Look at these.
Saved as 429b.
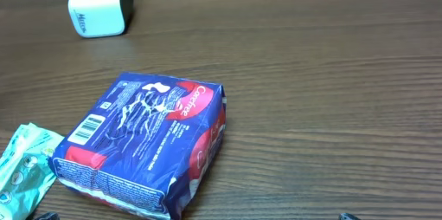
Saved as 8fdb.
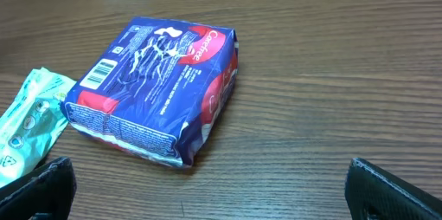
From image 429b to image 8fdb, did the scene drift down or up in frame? up
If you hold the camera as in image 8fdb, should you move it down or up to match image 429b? up
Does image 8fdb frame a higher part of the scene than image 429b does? no
